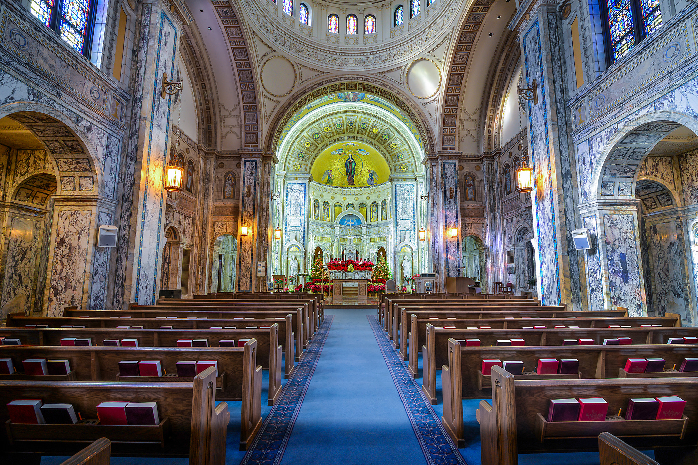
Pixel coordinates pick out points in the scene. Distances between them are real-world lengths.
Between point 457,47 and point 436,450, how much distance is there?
16.3 m

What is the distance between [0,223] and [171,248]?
535 cm

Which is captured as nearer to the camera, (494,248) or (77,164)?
(77,164)

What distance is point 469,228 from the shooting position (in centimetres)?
1711

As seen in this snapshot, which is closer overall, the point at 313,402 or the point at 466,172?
the point at 313,402

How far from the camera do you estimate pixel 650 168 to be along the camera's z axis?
927 cm

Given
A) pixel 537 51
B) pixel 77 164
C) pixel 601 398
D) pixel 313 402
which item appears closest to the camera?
pixel 601 398

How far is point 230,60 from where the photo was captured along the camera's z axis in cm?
1497

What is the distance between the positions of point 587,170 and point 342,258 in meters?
23.2

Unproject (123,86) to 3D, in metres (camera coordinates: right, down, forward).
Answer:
(-5.25, -3.40, 7.79)

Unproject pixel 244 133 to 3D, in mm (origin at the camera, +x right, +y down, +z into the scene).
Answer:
(-5190, -4960, 16656)

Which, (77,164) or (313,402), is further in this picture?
(77,164)

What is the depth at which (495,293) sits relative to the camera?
1533cm

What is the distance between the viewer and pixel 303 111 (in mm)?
21297

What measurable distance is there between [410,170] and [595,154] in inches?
764

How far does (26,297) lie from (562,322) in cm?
1280

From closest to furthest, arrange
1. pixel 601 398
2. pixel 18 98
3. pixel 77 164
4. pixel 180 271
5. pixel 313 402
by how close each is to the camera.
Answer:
1. pixel 601 398
2. pixel 313 402
3. pixel 18 98
4. pixel 77 164
5. pixel 180 271

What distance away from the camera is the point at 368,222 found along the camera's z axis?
98.9 ft

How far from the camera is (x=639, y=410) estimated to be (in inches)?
79.5

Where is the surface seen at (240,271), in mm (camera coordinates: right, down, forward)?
(-5072, 1821, 15664)

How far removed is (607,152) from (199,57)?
15.1m

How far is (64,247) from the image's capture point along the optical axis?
6.94 m

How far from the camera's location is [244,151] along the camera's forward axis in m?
16.5
